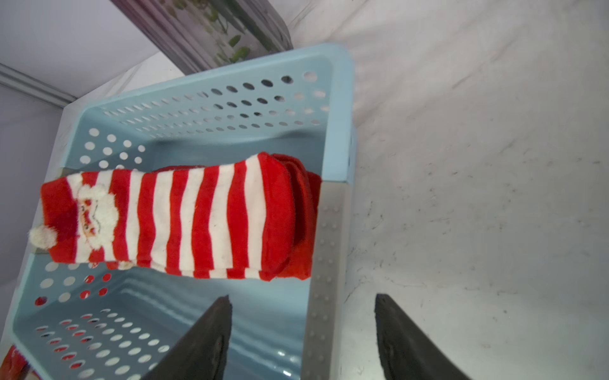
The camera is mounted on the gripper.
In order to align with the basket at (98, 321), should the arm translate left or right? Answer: Left, I think.
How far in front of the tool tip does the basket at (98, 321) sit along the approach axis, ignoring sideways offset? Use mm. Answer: Around 68 mm to go.
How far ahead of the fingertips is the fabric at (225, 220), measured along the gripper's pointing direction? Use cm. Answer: It's 6.4 cm.
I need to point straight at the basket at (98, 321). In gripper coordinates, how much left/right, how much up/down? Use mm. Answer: It's 200 mm left and 117 mm down.
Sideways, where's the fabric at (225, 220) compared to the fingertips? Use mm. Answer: Something like 55 mm left.
